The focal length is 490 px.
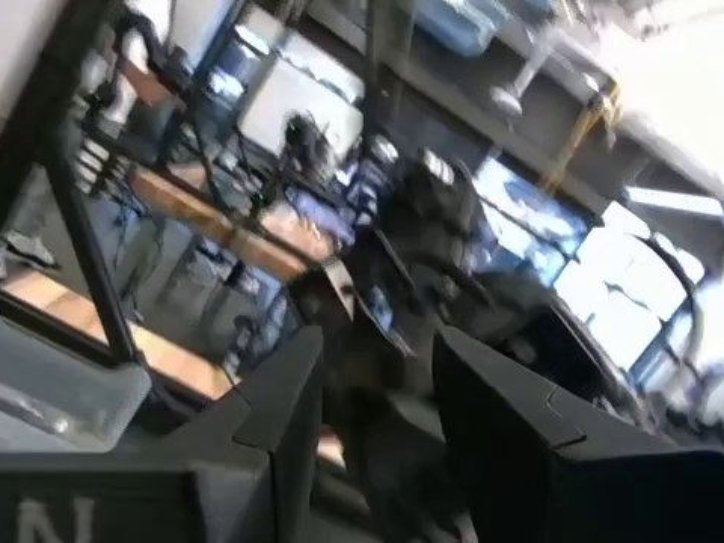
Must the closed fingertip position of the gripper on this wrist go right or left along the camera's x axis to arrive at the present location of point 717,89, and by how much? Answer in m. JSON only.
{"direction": "right", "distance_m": 2.271}

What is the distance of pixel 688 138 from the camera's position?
12.399 ft

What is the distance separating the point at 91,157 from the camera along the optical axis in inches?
60.53

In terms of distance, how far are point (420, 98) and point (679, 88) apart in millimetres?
1778

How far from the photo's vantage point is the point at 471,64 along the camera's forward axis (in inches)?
151.22

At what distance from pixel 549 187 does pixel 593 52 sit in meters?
1.102

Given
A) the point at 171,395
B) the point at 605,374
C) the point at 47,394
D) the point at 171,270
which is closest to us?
the point at 605,374

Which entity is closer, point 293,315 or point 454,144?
point 293,315

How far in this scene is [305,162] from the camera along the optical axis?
6.934 feet

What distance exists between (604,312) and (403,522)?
5.152m

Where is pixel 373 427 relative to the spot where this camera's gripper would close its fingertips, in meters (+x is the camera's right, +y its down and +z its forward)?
(-0.002, 0.031, 0.046)

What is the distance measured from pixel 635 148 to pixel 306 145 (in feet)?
10.659

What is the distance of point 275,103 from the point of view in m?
3.209

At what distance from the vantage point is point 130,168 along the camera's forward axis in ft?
5.166

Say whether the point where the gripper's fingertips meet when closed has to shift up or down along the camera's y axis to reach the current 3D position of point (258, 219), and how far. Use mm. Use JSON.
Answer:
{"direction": "up", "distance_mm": 201}

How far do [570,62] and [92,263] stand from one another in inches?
162.38

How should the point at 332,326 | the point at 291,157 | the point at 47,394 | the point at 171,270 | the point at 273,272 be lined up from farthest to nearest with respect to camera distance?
the point at 171,270 → the point at 291,157 → the point at 273,272 → the point at 47,394 → the point at 332,326

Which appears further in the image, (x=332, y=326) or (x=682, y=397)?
(x=682, y=397)

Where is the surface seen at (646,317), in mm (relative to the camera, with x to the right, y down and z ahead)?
(2722, 440, 4789)

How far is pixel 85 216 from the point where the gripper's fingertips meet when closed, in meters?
0.485

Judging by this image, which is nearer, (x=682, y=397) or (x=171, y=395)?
(x=171, y=395)

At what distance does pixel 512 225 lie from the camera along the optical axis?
14.048 ft

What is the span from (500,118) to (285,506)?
4.259 m

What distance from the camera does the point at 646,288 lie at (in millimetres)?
4709

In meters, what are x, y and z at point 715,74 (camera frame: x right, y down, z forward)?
(2.197, -1.223, 3.102)

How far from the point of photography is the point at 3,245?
1.603 ft

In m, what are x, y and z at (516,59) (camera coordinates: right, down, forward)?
(1.208, -1.659, 3.863)
